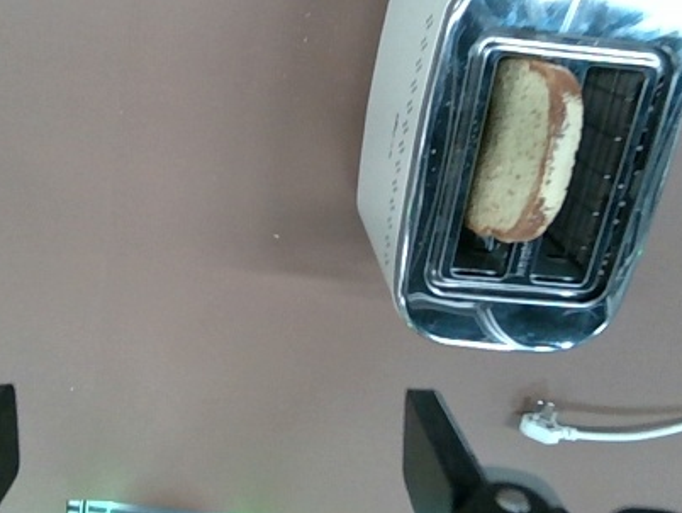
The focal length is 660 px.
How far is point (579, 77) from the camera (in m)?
0.372
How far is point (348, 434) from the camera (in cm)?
66.6
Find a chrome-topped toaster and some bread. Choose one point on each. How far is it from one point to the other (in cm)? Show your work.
Chrome-topped toaster: pixel (392, 145), depth: about 45.2 cm
Bread: pixel (526, 148), depth: about 36.0 cm
Difference across the image: about 5.6 cm
Depth difference = 45.2 - 36.0 = 9.2 cm
Total distance = sqrt(difference across the image^2 + depth difference^2) = sqrt(5.6^2 + 9.2^2) = 10.8 cm
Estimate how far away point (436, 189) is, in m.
0.395
